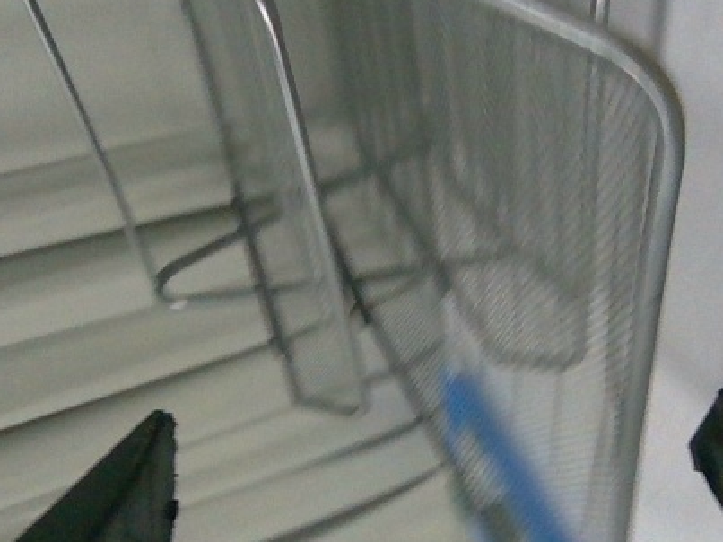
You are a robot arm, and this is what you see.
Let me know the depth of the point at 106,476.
I'd say 3.3 in.

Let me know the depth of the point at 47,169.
I'd say 23.0 in.

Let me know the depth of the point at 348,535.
I'd say 39.2 in.

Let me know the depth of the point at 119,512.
I'd say 3.1 in.

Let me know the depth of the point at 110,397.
I'd say 28.8 in.

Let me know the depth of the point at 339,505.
I'd say 37.6 in.

